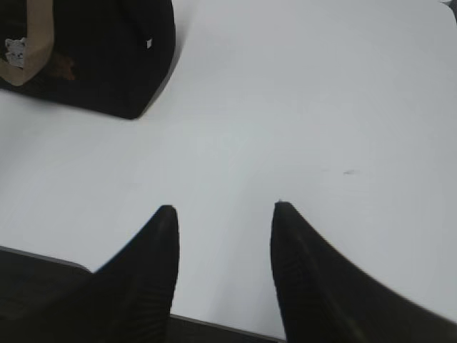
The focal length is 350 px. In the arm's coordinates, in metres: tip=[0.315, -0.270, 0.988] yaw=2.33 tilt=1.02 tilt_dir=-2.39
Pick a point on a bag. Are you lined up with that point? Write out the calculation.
Bag: at (107, 50)
Going straight down, the gripper lands at: (217, 328)
Gap right in the picture ≈ -0.107 m
Gap up in the picture ≈ 0.227 m
Picture right, in the arm's axes = (cos(yaw), sin(yaw)) = (cos(2.33), sin(2.33)) = (-0.688, 0.725)
Picture up, in the arm's axes = (-sin(yaw), cos(yaw)) = (-0.725, -0.688)
Move = gap right × picture right + gap up × picture up = -0.107 × (-0.688, 0.725) + 0.227 × (-0.725, -0.688) = (-0.091, -0.234) m
Goal = tip + move = (0.315, -0.270) + (-0.091, -0.234) = (0.224, -0.504) m
Distance to move = √((-0.091)² + (-0.234)²) = 0.251 m
Lined up (within 0.02 m)? 0.251 ≥ 0.02, so no
